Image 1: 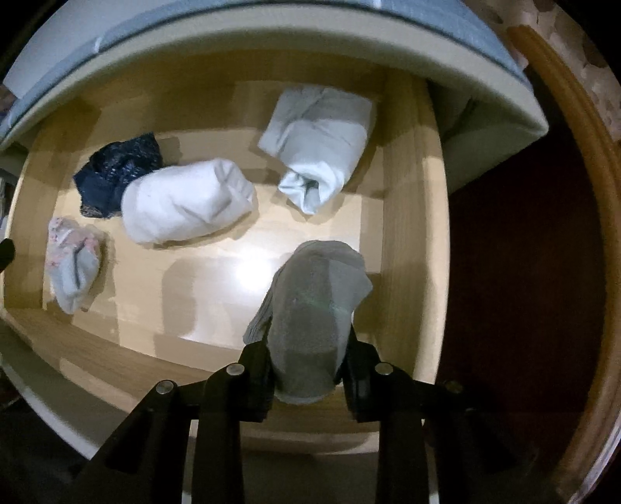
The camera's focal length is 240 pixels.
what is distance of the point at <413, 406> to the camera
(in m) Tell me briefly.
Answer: Maybe 0.055 m.
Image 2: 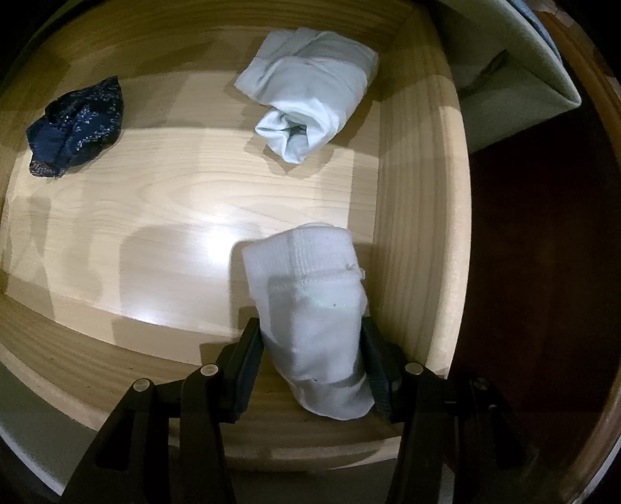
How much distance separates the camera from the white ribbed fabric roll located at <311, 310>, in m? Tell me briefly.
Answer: Somewhere near 0.081 m.
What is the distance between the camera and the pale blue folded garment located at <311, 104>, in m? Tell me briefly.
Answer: About 0.093 m from the camera.
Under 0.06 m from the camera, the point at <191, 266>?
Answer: No.
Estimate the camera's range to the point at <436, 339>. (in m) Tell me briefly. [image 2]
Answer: Approximately 0.078 m.
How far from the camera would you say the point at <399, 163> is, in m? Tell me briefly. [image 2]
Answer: I'd estimate 0.109 m.
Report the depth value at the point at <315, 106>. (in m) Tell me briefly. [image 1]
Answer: The point at <315, 106> sits about 0.182 m away.
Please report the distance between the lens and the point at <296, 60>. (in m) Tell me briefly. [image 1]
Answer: Its depth is about 0.168 m.
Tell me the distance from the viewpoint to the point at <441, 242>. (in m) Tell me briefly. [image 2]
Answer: Approximately 0.080 m.
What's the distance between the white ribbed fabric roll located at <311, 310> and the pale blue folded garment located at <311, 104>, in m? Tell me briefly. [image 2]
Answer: 0.089 m
